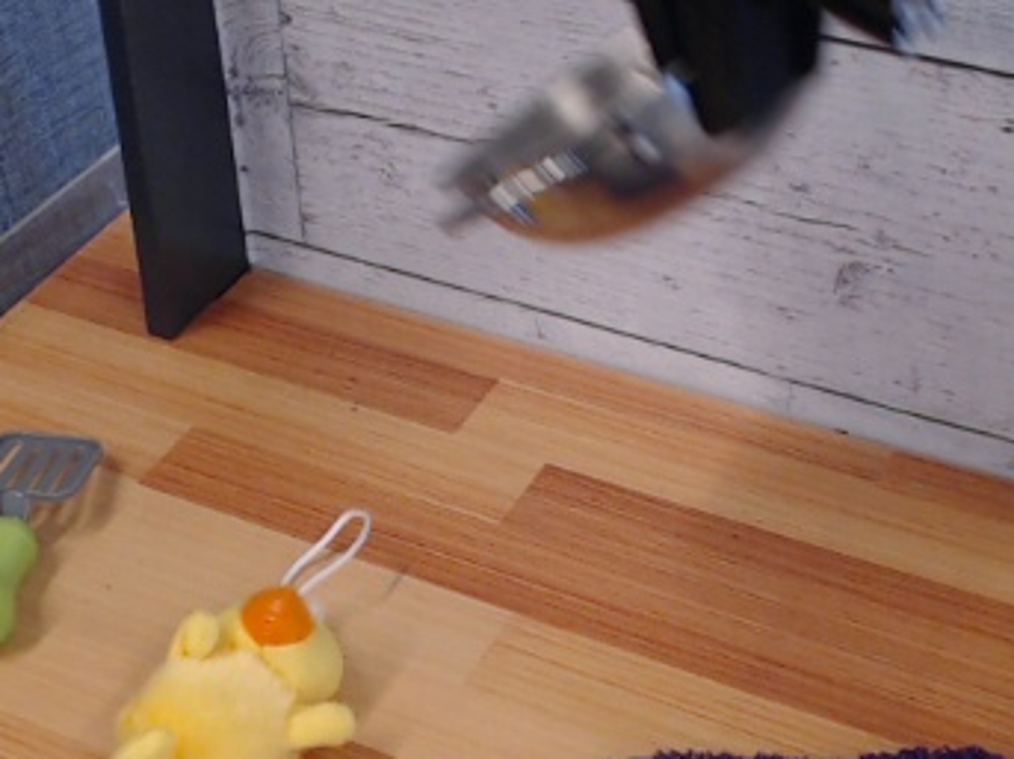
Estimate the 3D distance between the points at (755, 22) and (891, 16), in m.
0.033
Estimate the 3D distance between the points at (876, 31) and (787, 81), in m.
0.050
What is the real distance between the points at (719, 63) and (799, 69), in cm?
2.4
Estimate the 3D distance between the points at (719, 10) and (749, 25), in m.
0.006
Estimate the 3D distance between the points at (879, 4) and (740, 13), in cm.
3.1
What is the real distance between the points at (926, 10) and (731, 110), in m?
0.053
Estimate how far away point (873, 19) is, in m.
0.309
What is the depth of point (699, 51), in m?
0.364
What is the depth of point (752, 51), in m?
0.336
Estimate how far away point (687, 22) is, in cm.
35.7
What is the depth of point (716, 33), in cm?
33.7
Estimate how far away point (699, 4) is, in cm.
33.5
